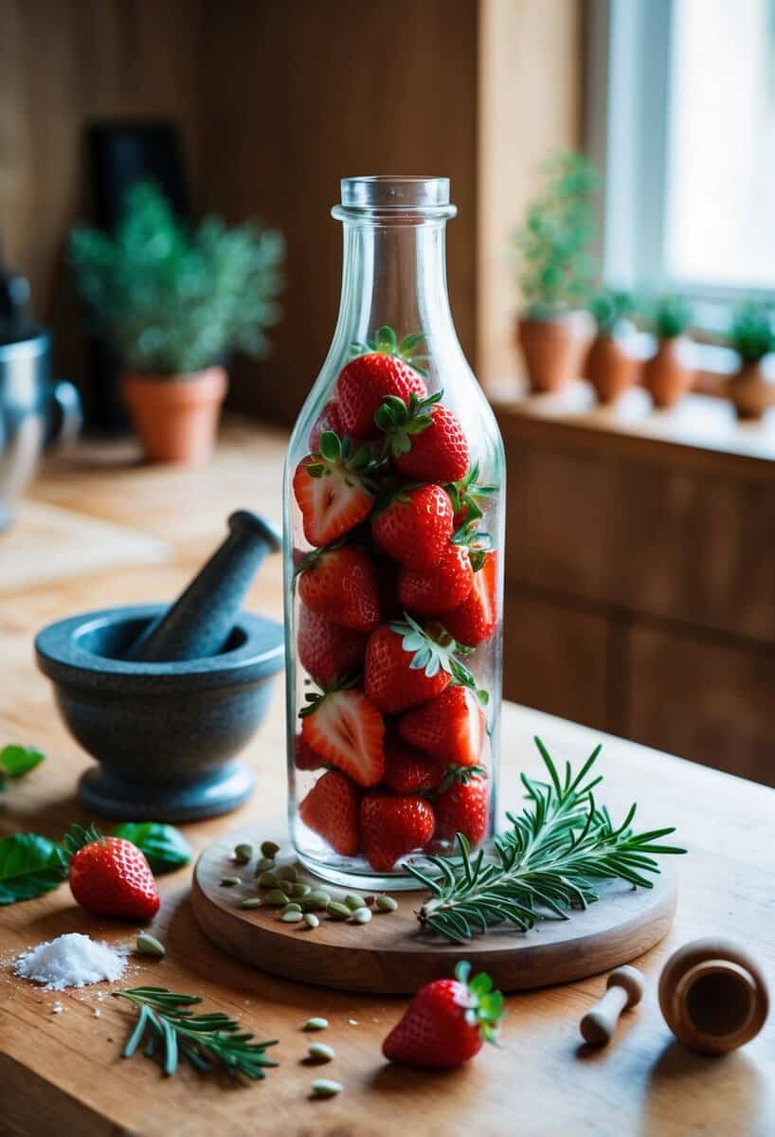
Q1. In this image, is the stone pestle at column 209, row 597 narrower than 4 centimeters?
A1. yes

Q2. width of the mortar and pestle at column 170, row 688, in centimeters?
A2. Something like 9.9 centimeters.

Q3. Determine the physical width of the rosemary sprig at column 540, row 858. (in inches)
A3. Close to 2.2 inches.

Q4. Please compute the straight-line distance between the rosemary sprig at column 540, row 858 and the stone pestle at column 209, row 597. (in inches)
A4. Straight line: 7.9 inches.

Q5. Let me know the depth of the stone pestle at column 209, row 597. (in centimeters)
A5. I'd estimate 99.6 centimeters.

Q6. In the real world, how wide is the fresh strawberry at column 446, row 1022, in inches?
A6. Best guess: 1.2 inches.

